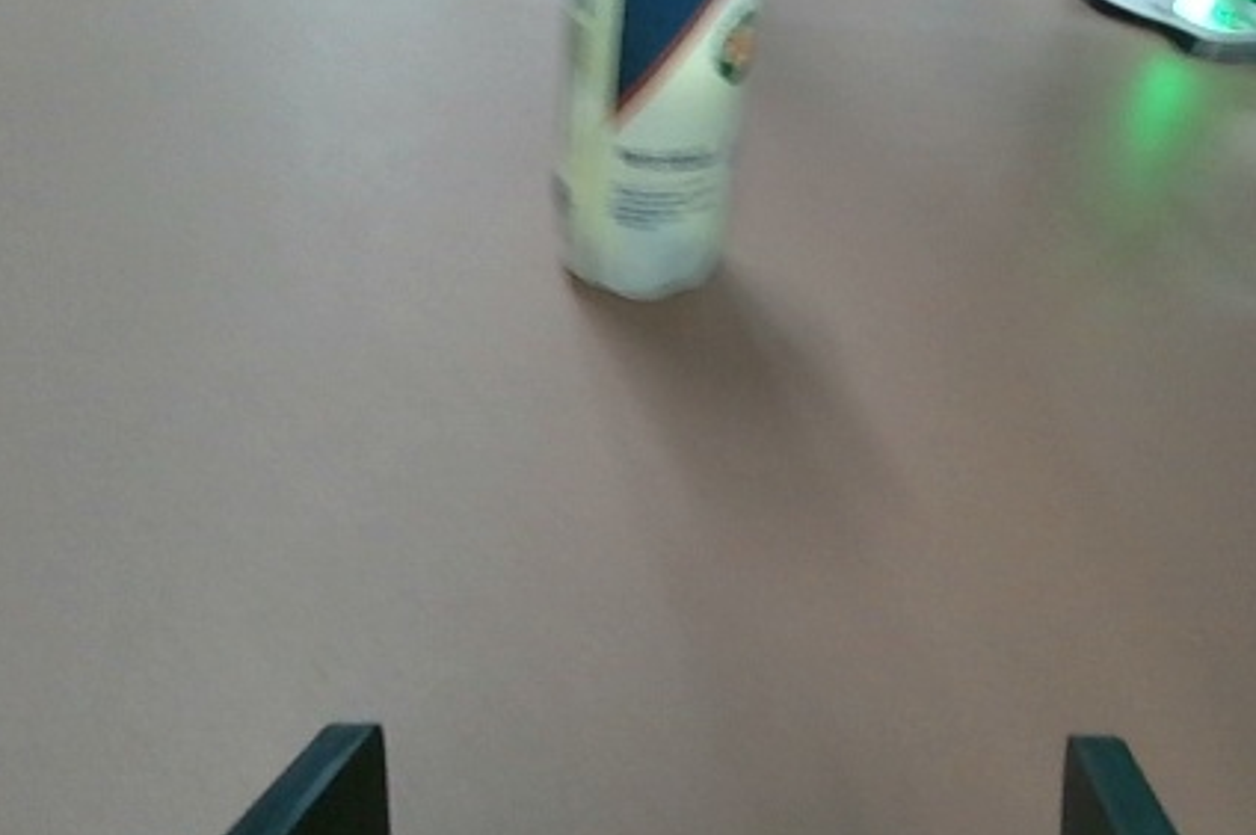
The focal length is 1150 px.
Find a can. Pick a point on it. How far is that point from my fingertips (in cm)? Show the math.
Where the fingertips would meet: at (725, 796), depth ≈ 16.4 cm
Can: at (673, 28), depth ≈ 42.1 cm
Forward = object depth - fingertip depth = 42.1 - 16.4 = 25.7 cm
Right of the fingertips ≈ -3.5 cm
Down from the fingertips ≈ -18.5 cm
Total distance = √(forward² + right² + down²) = √(25.7² + (-3.5)² + (-18.5)²) = 31.9 cm
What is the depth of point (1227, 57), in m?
0.88
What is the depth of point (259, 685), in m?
0.33
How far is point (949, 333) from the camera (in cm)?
52.8
